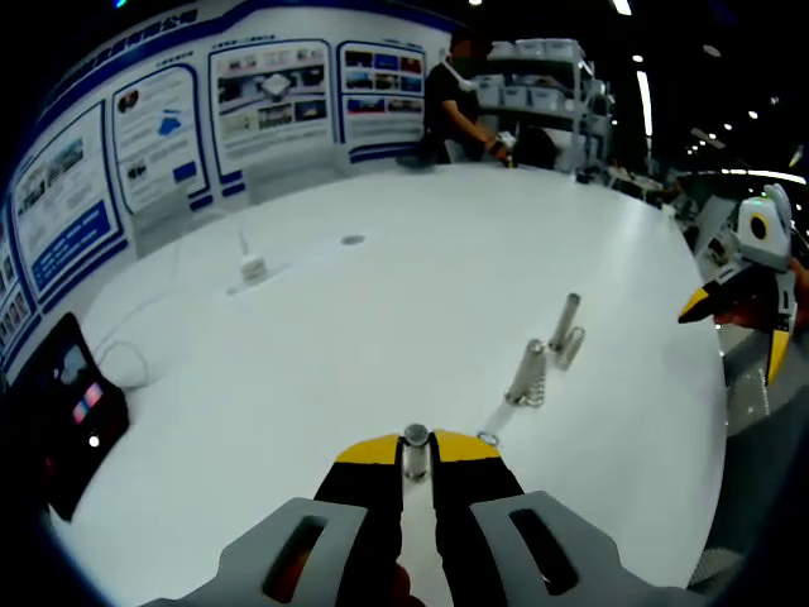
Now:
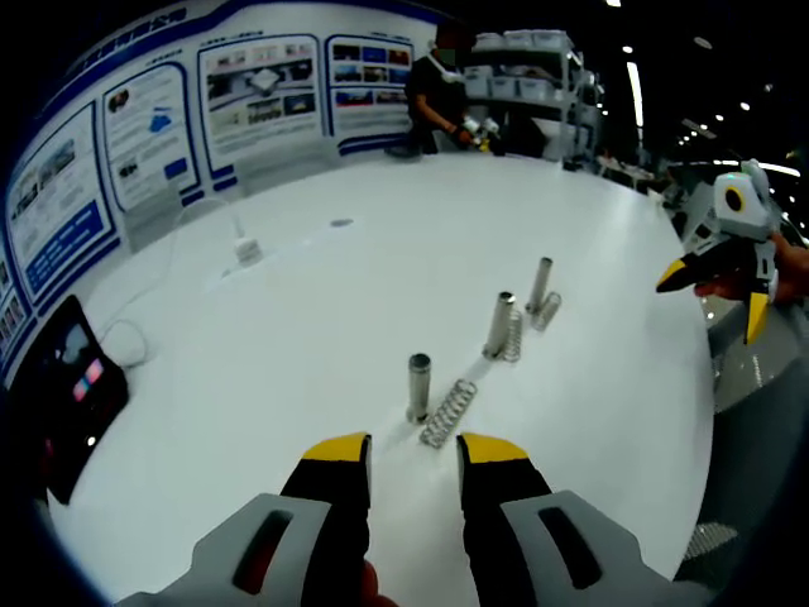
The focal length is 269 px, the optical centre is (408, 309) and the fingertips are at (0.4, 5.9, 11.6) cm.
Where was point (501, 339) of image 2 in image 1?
[525, 383]
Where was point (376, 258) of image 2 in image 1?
[390, 281]
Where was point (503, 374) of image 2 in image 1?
[526, 419]
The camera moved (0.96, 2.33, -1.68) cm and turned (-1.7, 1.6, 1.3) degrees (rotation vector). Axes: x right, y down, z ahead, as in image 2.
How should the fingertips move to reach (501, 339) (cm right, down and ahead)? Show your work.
Match in image 1: (525, 383)
Lens distortion: too large to triangulate
Depth by eye ≈ 19.4 cm
Right of the camera ≈ 7.0 cm
Down from the camera ≈ 2.3 cm
From the fingertips = (right, down, depth) − fingertips = (7.0, 2.3, 19.4) − (0.4, 5.9, 11.6) = (6.6, -3.6, 7.8) cm
Would the fingertips close on that exact spot? no
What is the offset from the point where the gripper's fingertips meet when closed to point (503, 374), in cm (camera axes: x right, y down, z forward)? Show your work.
Match in image 1: (526, 419)
Lens distortion: too large to triangulate
Depth by eye ≈ 19.1 cm
Right of the camera ≈ 7.2 cm
Down from the camera ≈ 5.0 cm
From the fingertips = (right, down, depth) − fingertips = (7.2, 5.0, 19.1) − (0.4, 5.9, 11.6) = (6.8, -0.9, 7.5) cm
Would the fingertips close on that exact spot? no
